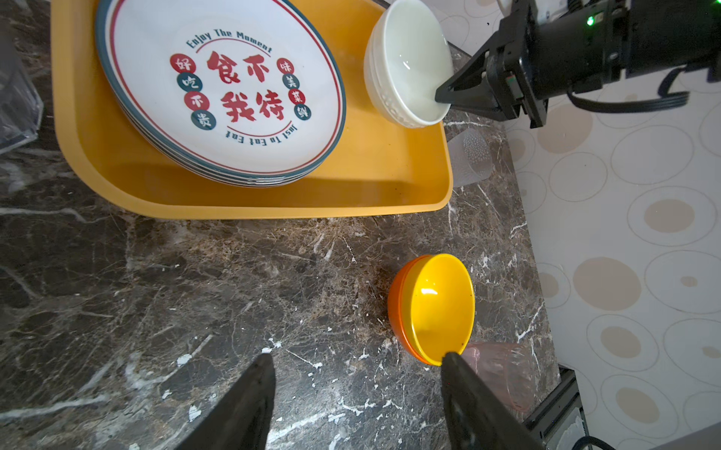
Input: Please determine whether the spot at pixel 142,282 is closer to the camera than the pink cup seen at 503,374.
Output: Yes.
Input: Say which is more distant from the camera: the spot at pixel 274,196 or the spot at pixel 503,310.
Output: spot at pixel 503,310
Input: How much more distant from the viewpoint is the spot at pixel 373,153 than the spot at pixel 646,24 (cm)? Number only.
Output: 18.6
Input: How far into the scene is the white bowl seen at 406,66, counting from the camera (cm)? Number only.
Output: 29.7
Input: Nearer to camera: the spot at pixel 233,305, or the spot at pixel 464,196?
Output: spot at pixel 233,305
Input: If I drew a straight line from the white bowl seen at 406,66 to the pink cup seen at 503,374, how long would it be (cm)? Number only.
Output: 36.9
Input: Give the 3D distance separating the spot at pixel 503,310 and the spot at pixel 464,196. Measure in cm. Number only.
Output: 21.1
